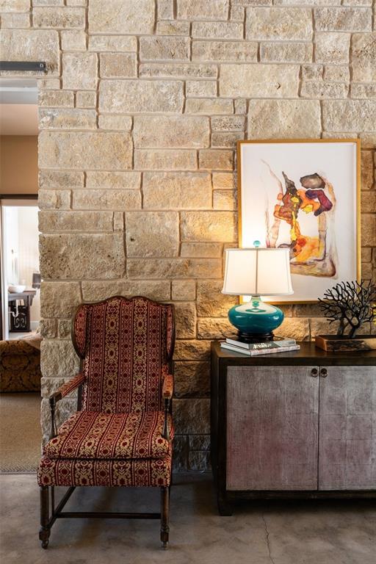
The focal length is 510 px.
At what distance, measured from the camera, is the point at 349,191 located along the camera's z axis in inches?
120

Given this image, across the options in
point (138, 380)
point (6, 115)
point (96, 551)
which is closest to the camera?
point (96, 551)

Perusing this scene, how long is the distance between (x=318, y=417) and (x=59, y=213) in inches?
73.0

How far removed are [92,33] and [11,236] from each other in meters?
5.56

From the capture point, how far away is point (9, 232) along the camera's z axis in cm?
804

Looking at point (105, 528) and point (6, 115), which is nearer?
point (105, 528)

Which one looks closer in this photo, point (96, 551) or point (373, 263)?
point (96, 551)

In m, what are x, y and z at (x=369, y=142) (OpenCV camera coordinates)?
(1.09, -0.84, 3.09)

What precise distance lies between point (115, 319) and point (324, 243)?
1313 mm

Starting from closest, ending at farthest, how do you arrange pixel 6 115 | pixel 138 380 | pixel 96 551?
pixel 96 551 < pixel 138 380 < pixel 6 115

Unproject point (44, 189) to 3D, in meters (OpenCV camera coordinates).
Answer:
(-0.85, -0.55, 3.05)

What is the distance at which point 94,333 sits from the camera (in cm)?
288

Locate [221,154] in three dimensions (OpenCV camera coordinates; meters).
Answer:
(0.20, -0.76, 3.07)

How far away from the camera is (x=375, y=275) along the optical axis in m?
3.12

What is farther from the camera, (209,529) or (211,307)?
(211,307)

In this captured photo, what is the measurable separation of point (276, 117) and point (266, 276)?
1.04 meters

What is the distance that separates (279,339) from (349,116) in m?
1.42

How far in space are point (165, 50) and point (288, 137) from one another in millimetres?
893

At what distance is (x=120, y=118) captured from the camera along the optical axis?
9.99ft

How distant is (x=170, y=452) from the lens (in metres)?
2.31

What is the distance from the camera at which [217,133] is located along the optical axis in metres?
3.07

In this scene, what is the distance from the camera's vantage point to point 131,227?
307cm

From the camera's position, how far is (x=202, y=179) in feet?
10.1
